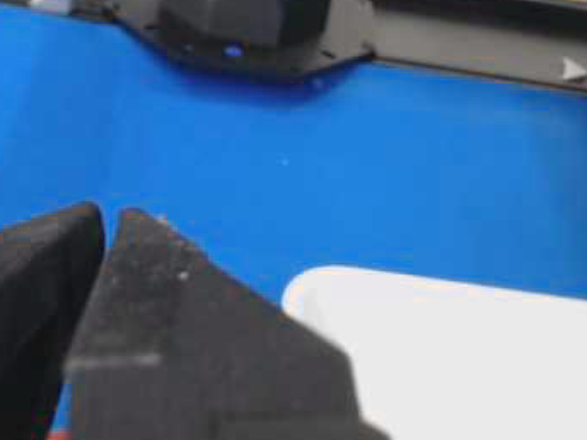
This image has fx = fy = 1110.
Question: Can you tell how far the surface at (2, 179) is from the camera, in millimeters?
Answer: 583mm

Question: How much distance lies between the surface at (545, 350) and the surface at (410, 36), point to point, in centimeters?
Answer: 35.7cm

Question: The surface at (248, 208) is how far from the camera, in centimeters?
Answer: 59.6cm

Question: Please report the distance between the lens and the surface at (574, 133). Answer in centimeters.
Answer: 71.0cm

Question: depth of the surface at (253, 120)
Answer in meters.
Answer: 0.665m

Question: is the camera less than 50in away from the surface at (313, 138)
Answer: yes

